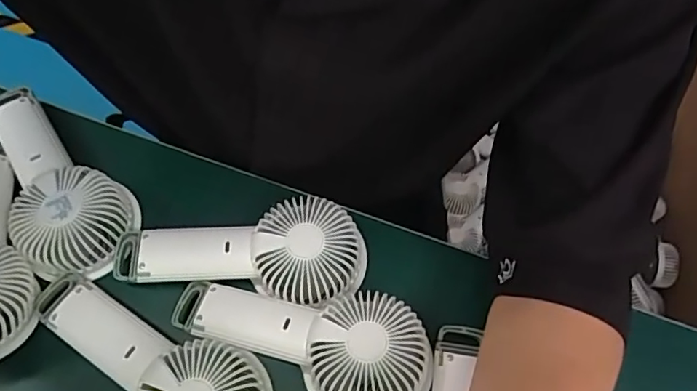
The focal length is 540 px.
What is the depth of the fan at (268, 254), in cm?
40.8
